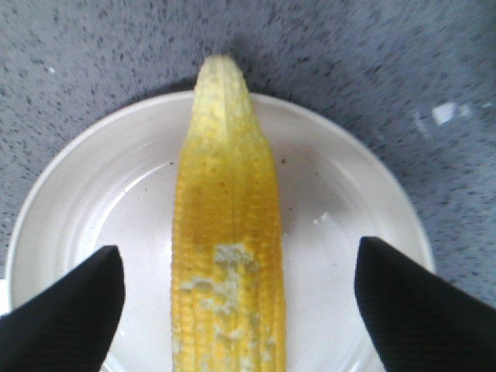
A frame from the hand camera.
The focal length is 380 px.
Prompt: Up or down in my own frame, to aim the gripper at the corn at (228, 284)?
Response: down

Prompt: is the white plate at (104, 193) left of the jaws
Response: yep

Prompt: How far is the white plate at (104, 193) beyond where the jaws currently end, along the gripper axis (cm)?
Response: around 7.0 centimetres

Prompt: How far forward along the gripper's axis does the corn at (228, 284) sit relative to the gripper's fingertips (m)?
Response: around 0.020 metres

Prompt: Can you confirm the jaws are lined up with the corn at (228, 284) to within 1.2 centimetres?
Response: nope

